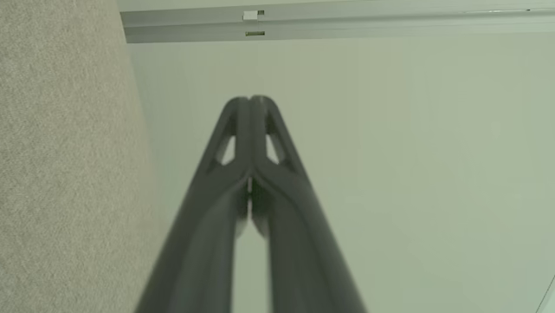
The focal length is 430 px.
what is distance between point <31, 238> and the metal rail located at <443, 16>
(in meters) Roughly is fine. 0.68 m
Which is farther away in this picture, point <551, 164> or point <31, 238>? point <551, 164>
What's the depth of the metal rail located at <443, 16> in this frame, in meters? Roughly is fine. 0.70 m
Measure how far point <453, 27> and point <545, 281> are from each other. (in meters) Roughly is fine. 0.75 m
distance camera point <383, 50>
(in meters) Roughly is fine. 0.73 m
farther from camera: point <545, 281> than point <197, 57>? yes
